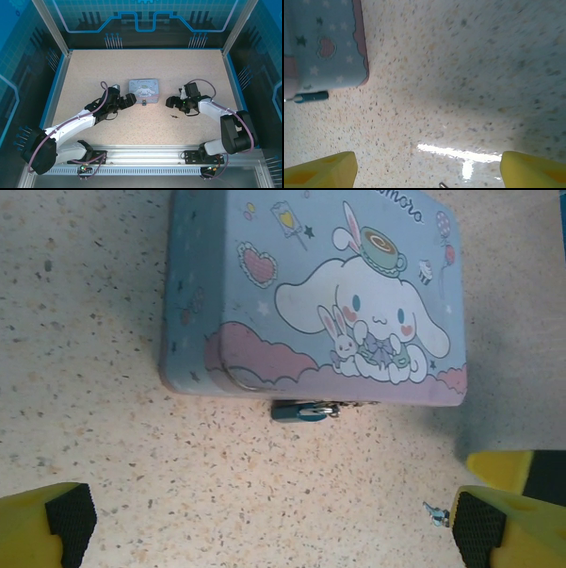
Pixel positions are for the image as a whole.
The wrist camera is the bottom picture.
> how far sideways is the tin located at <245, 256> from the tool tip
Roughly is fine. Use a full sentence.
The sideways correction needed to align the end effector with the tin located at <245, 256> is 1 cm to the left.
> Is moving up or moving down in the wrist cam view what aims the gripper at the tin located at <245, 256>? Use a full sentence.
Per the wrist feed, pointing the jaws at the tin located at <245, 256> needs a move up.
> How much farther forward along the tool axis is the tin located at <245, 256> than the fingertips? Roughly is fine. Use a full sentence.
In the pointing direction, the distance still to close between the jaws and the tin located at <245, 256> is 8 cm.
